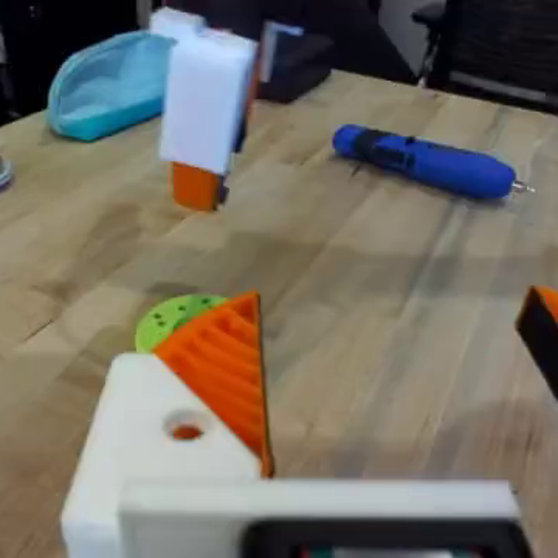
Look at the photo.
Along its longest axis, the blue screwdriver at (x=423, y=160) measures twenty-three centimetres.
The depth of the blue screwdriver at (x=423, y=160) is sixty-one centimetres.
The breadth of the blue screwdriver at (x=423, y=160) is about five centimetres.
From the lens, the blue pouch at (x=109, y=81) is about sixty-nine centimetres away.
